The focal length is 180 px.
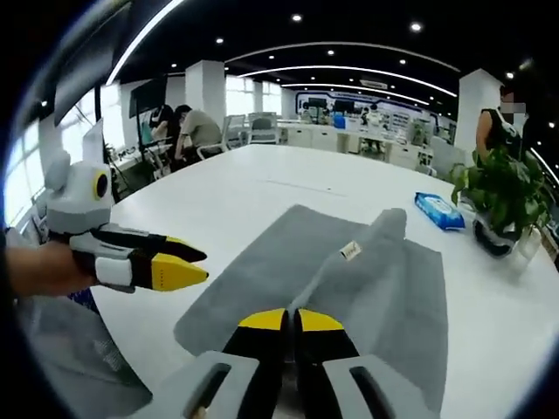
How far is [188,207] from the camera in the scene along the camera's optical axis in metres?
0.432

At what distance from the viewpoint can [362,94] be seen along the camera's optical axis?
16.056 ft

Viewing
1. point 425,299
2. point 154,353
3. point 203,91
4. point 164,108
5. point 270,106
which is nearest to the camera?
point 154,353

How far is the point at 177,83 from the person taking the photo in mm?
2946

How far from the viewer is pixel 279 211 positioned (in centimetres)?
41.6

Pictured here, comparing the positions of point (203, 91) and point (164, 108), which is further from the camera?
point (203, 91)

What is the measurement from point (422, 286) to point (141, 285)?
35.7 centimetres

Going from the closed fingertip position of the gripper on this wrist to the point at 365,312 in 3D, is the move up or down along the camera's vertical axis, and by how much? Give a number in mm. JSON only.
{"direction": "down", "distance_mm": 51}

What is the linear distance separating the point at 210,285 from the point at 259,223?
17.4 centimetres

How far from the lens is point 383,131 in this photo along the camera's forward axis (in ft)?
8.613

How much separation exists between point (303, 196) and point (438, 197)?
45.6 cm

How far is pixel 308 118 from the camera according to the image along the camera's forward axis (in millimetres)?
4690

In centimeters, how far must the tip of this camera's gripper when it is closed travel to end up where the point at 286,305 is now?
10.1

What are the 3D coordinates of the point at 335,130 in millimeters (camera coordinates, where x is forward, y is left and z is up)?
(2375, -713, 1347)

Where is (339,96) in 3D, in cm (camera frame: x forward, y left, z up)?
(526.1, -187.5, 452.3)

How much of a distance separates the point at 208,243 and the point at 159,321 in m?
0.171

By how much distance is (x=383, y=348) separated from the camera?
150mm

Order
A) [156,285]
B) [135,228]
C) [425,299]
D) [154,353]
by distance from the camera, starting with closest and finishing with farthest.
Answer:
[156,285] < [154,353] < [425,299] < [135,228]

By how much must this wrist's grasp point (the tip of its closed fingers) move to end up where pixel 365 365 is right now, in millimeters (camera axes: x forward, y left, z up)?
(-78, -19, 1)

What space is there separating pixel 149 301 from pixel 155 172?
6.961ft

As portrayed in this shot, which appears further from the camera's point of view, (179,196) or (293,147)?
(293,147)

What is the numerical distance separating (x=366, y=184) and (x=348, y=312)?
1.643ft

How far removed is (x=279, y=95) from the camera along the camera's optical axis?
18.123 feet

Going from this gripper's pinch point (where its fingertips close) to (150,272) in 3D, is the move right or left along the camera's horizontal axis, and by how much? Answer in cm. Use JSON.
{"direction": "left", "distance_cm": 11.4}

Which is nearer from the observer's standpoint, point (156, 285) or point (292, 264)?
point (156, 285)

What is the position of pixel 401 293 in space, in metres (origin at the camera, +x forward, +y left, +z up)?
(0.215, -0.165, -0.102)

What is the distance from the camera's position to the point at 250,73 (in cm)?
412.2
